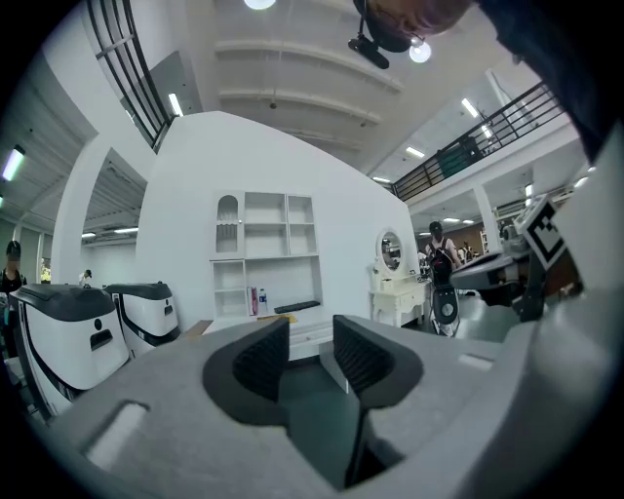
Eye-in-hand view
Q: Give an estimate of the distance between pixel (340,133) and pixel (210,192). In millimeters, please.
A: 4964 millimeters
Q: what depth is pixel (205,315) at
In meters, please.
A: 1.194 meters
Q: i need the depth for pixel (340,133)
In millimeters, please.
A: 4311 millimeters
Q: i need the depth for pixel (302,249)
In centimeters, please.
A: 162.7 centimeters
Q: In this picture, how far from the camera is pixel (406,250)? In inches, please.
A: 84.0 inches
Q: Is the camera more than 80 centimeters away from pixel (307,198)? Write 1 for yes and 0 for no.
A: 1
